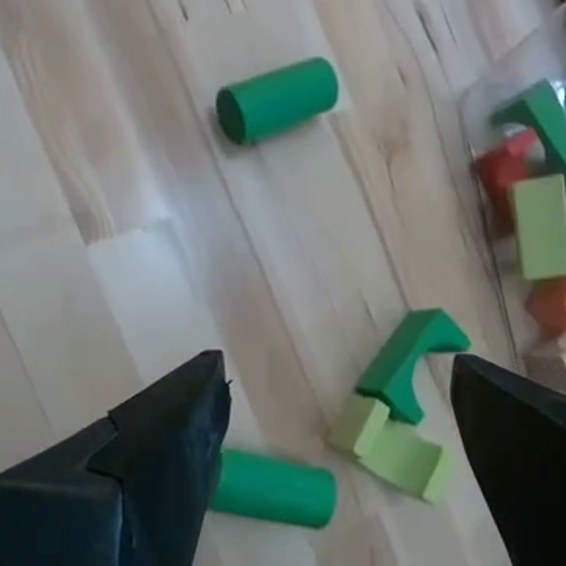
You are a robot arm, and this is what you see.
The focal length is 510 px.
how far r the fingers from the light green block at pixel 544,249 250 mm
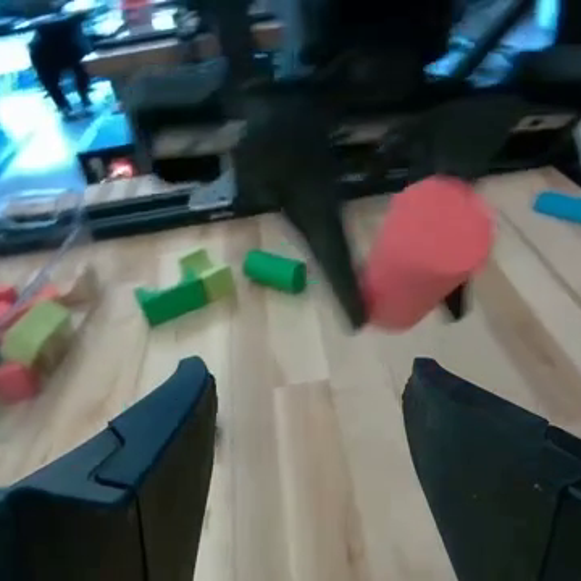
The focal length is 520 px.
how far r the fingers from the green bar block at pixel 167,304 395 mm
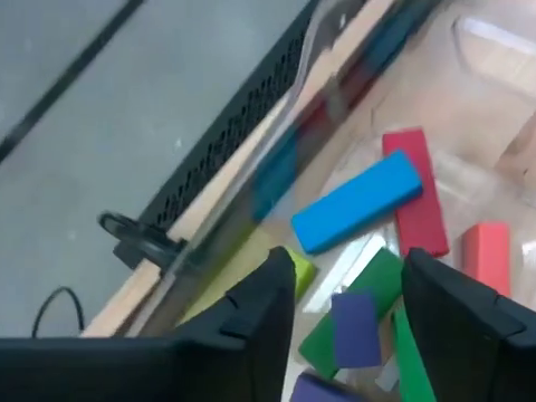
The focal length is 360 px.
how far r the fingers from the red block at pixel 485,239 102 mm
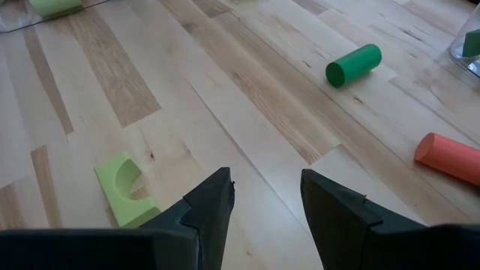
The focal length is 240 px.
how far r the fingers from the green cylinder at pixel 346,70 206 mm
